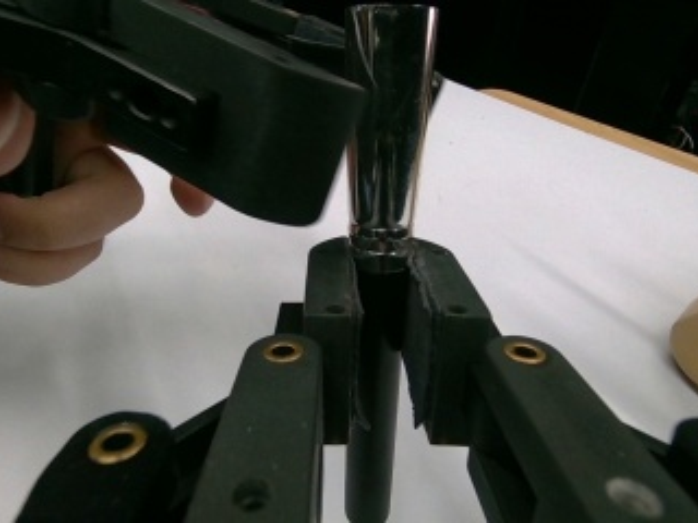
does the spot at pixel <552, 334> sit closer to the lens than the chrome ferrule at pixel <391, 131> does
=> no
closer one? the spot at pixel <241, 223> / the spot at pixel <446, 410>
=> the spot at pixel <446, 410>
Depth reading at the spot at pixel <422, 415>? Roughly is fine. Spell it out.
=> eight centimetres
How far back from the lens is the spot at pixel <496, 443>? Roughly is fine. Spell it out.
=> seven centimetres
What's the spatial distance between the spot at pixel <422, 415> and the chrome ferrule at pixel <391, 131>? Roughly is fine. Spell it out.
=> five centimetres
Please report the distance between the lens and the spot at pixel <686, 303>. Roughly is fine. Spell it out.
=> twenty-five centimetres
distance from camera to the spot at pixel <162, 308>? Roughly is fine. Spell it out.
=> twenty-three centimetres
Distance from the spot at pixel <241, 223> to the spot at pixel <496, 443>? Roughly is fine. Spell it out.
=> twenty-five centimetres
